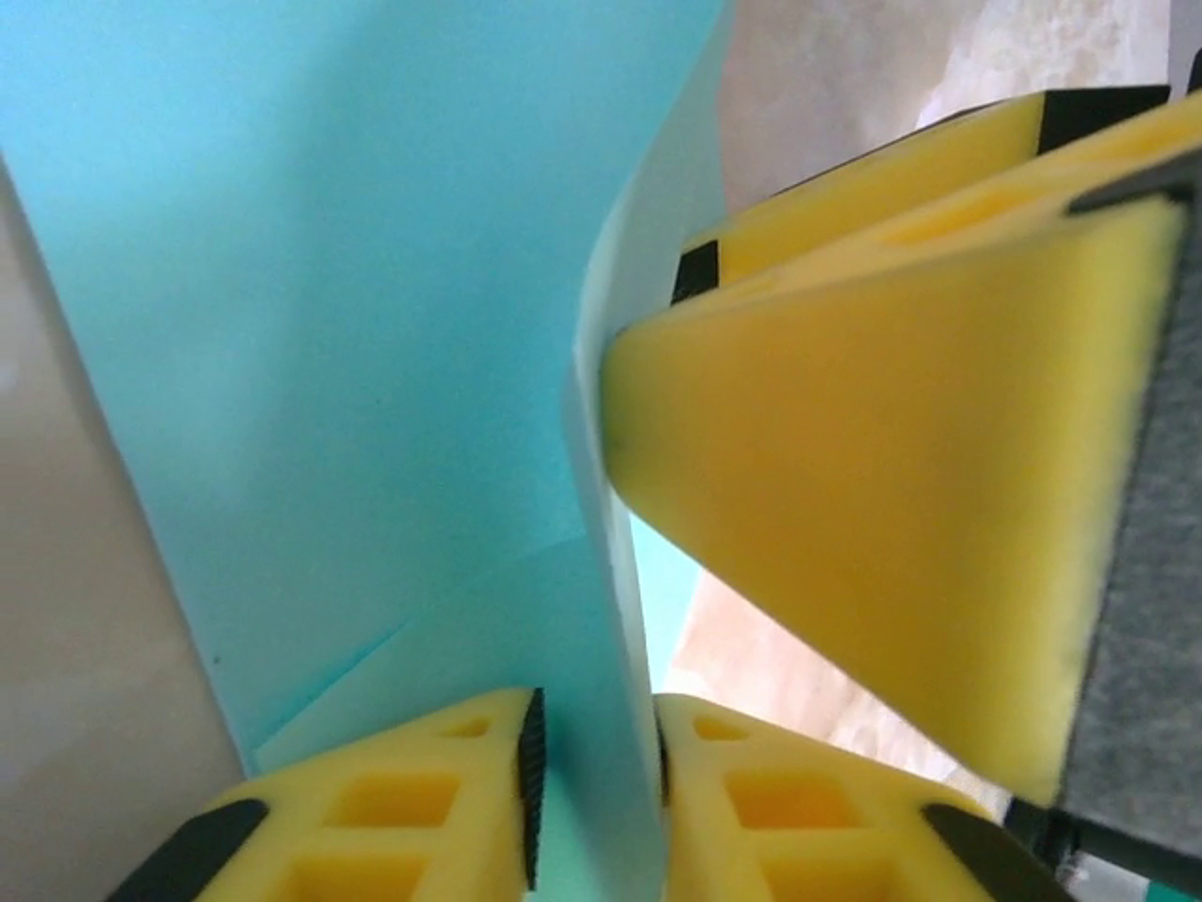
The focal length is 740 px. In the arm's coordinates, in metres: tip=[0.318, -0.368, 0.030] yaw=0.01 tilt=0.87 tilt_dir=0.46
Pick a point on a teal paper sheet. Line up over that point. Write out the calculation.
Teal paper sheet: pixel (314, 215)
Spot straight below the gripper: (595, 727)
Error right in the image ≈ -0.029 m
Error up in the image ≈ 0.060 m
Image right, in the arm's axes = (cos(yaw), sin(yaw)) = (cos(0.01), sin(0.01)) = (1.000, 0.010)
Image up, in the arm's axes = (-sin(yaw), cos(yaw)) = (-0.010, 1.000)
Move = error right × image right + error up × image up = -0.029 × (1.000, 0.010) + 0.060 × (-0.010, 1.000) = (-0.030, 0.060) m
New position = tip + move = (0.318, -0.368) + (-0.030, 0.060) = (0.288, -0.308) m
Length of the move = √((-0.030)² + 0.060²) = 0.067 m
Lined up before moving (within 0.02 m)? 0.067 ≥ 0.02, so no
